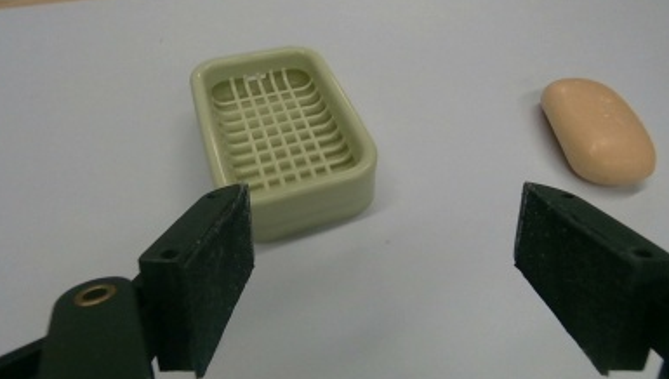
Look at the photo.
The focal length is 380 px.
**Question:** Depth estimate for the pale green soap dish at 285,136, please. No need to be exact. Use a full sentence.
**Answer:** In this image, the depth of the pale green soap dish at 285,136 is roughly 225 millimetres.

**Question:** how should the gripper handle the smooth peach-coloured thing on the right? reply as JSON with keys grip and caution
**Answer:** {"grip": "close gently across the narrow sides", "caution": "smooth rounded surface, may slip or dent if squeezed hard"}

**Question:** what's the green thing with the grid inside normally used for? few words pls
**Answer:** holding soap while it drains

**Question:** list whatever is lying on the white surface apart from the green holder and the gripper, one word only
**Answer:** Soap

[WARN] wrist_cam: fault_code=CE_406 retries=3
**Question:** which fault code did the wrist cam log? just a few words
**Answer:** fault code CE_406

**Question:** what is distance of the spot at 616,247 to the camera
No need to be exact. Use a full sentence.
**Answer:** Looking through the camera, the spot at 616,247 is about 67 millimetres away.

